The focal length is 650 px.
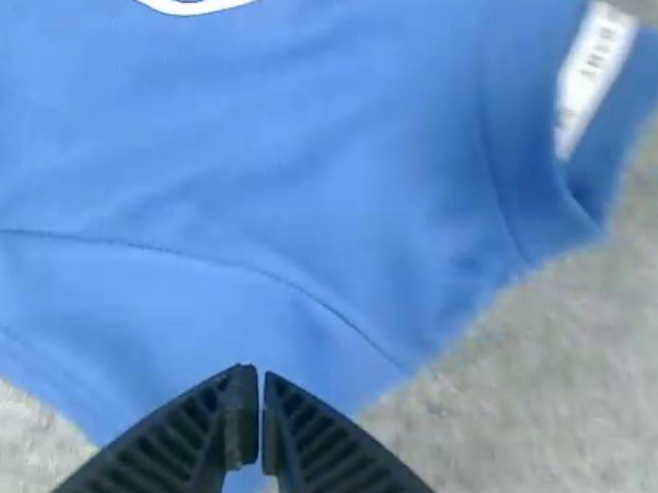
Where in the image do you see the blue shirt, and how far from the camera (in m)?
(246,153), 0.200 m

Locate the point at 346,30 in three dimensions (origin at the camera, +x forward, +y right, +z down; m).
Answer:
(0.189, 0.005, -0.061)

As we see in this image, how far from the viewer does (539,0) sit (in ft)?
0.62

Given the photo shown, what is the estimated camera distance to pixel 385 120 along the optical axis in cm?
19.8

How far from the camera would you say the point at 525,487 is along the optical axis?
24.8cm

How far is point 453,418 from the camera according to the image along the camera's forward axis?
0.24 m

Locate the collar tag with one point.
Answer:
(582, 63)

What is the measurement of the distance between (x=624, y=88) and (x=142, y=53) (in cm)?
14.0

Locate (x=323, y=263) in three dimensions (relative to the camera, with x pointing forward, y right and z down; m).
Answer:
(0.214, -0.002, 0.006)

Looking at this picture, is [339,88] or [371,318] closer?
[339,88]

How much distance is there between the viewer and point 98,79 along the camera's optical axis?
0.19m

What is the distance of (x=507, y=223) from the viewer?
209 millimetres

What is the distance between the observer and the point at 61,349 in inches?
8.65

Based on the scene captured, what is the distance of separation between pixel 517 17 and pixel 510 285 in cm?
8.3

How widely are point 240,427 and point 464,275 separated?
11.7 cm

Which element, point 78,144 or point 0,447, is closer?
point 78,144

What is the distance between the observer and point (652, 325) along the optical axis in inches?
8.90

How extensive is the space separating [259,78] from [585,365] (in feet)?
0.49
